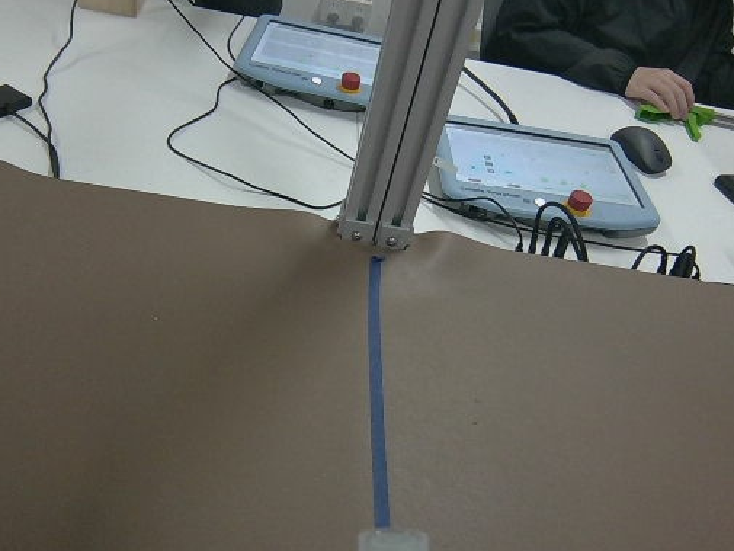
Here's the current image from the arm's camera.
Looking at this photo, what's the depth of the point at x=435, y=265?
Looks like 623 mm.
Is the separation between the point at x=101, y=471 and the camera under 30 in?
yes
